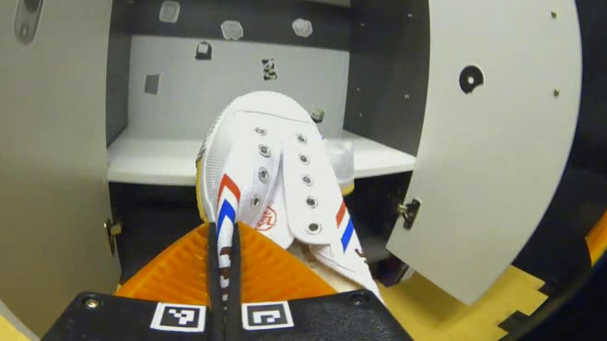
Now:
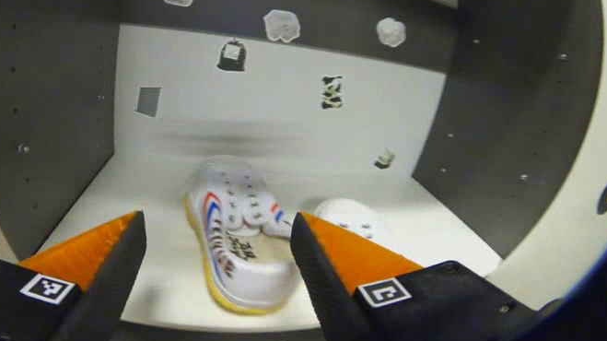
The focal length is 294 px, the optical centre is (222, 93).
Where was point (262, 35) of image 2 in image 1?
[221, 36]
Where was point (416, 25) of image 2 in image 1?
[320, 21]
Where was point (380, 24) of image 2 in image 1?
[294, 23]
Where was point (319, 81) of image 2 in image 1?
[259, 62]
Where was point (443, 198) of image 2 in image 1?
[365, 134]
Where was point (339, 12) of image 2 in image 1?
[271, 19]
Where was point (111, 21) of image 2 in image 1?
[127, 34]
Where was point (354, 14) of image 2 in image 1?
[281, 20]
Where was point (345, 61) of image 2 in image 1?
[277, 49]
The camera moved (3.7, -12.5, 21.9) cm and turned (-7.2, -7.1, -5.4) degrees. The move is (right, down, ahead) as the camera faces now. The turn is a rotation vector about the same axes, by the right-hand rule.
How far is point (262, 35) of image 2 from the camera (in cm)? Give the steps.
Match in image 1: (221, 36)
Lens distortion: too large to triangulate
Estimated depth ≈ 39.5 cm
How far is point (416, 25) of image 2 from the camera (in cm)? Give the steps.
Match in image 1: (320, 21)
Lens distortion: too large to triangulate
Estimated depth ≈ 37.7 cm
